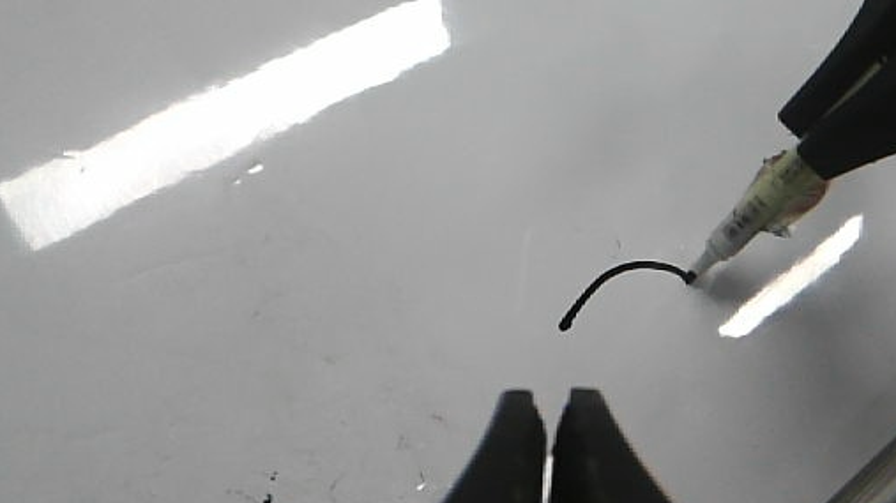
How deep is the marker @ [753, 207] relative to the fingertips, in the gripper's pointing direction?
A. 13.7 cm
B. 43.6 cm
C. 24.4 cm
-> C
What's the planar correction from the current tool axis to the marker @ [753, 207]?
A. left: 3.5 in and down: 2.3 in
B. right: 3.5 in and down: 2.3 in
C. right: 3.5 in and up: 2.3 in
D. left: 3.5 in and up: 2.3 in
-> B
